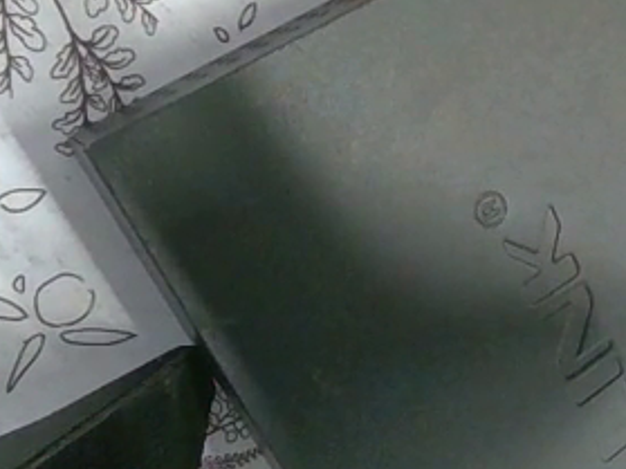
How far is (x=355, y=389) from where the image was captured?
0.457ft

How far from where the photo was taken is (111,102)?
0.487ft

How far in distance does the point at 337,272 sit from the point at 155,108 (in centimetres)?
3.3

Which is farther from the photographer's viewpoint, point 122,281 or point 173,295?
point 122,281

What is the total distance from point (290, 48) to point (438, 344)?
0.157 feet

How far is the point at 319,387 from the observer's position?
138 mm

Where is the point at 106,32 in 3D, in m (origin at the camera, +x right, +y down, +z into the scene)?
(-0.029, -0.029, 0.147)

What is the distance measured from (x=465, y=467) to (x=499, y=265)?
3.2cm

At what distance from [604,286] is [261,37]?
6.6 centimetres

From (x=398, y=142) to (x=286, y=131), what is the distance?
0.016m

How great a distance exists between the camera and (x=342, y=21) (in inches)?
5.16

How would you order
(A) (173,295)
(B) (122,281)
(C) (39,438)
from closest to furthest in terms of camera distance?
(C) (39,438) < (A) (173,295) < (B) (122,281)

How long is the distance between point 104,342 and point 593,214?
78mm

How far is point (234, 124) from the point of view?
129mm

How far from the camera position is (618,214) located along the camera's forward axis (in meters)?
0.149

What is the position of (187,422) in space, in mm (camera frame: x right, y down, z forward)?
(-17, 27, 145)

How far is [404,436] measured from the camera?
143mm

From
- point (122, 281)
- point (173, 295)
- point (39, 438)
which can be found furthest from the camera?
point (122, 281)

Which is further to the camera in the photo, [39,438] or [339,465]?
[339,465]

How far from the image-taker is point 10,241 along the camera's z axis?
0.147 m

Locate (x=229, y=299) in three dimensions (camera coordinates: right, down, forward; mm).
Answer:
(-10, 9, 132)

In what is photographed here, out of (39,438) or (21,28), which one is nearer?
(39,438)

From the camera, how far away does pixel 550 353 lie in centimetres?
14.9
